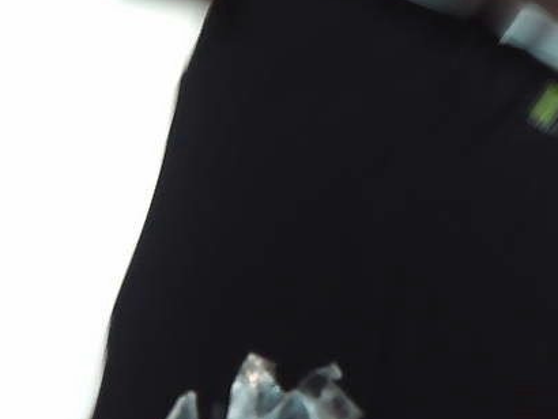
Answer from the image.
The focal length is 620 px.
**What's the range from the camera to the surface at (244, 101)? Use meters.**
0.384

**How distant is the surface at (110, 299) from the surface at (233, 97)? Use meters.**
0.173

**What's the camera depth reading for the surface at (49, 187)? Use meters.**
0.274

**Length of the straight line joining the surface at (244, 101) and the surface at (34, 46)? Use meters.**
0.125

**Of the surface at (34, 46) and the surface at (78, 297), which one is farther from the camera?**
surface at (34, 46)

